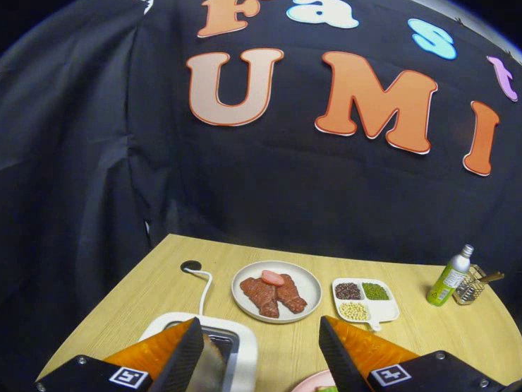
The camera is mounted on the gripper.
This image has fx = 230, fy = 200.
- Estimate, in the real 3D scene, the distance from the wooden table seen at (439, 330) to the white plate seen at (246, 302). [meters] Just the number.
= 0.460
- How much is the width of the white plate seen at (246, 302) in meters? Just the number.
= 0.195
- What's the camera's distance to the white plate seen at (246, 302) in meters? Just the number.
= 0.446
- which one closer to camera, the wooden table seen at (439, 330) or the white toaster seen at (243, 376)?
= white toaster
